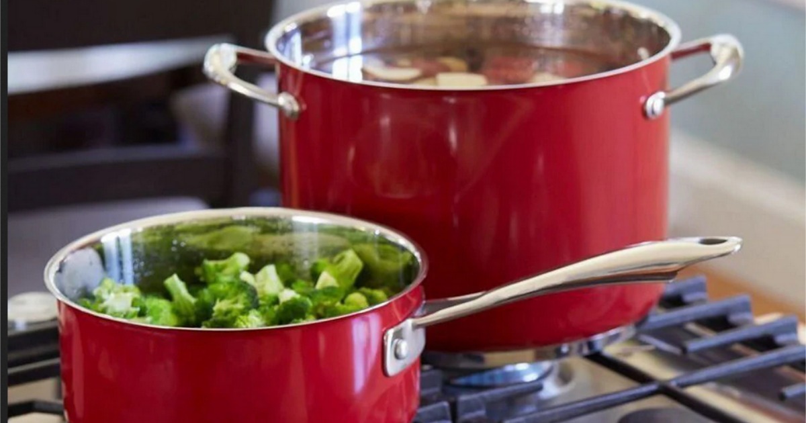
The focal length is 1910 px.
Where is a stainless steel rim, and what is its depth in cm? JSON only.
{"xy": [234, 217], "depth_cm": 94.4}
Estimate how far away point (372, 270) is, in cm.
92.4
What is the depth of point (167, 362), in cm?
81.0
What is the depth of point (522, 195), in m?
0.92
